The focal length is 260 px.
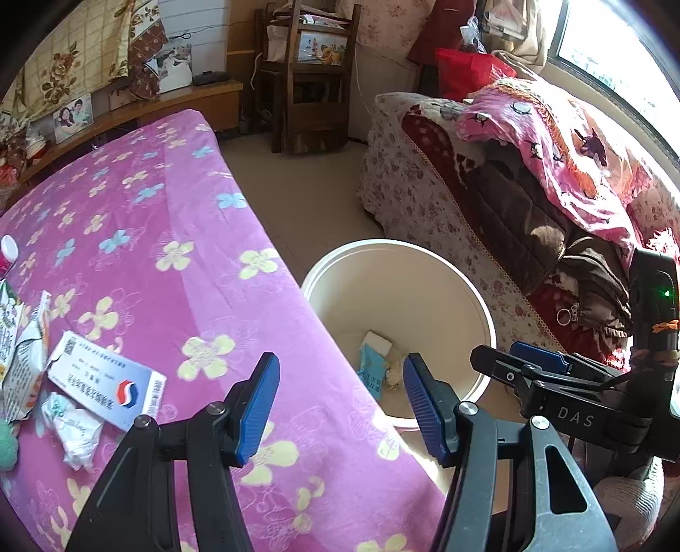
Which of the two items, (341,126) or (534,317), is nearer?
(534,317)

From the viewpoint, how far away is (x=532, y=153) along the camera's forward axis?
0.35 metres

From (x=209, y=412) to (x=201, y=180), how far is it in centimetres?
30.4

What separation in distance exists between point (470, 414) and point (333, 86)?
153.8cm

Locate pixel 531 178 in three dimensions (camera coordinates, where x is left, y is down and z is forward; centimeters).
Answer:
(-40.7, -23.9, 40.2)

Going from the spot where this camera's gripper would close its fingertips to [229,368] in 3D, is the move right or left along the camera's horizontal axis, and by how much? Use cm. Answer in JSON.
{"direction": "left", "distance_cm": 7.2}

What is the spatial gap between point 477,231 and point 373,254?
295mm

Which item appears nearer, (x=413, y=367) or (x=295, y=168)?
(x=413, y=367)

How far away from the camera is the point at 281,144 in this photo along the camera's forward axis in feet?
3.95

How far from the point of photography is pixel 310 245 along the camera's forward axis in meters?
0.86

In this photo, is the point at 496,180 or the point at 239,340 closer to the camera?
the point at 239,340

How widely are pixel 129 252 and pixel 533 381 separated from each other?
0.33 meters

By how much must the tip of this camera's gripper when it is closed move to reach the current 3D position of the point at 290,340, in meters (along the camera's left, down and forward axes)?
(0.033, -0.001, 0.046)

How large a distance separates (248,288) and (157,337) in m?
0.08

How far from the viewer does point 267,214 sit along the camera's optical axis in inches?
36.34

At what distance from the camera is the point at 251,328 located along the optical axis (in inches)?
6.98

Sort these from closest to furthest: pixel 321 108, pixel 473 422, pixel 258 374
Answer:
pixel 473 422 → pixel 258 374 → pixel 321 108

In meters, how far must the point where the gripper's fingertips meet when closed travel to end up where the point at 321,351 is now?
0.05

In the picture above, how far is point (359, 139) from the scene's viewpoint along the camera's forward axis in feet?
4.63

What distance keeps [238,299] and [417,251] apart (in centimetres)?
28.1

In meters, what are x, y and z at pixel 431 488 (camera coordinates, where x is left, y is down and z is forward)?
(-0.060, 0.129, 0.127)

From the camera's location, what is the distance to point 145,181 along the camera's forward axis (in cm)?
26.9

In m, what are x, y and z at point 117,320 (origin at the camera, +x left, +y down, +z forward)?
(0.182, 0.024, 0.156)

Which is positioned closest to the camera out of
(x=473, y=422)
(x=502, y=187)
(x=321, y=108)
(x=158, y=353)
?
(x=473, y=422)

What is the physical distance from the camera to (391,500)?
0.395 feet

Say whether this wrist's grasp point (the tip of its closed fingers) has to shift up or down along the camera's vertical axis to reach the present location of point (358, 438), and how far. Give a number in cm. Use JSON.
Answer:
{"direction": "down", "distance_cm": 5.7}

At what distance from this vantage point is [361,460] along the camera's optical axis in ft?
0.44
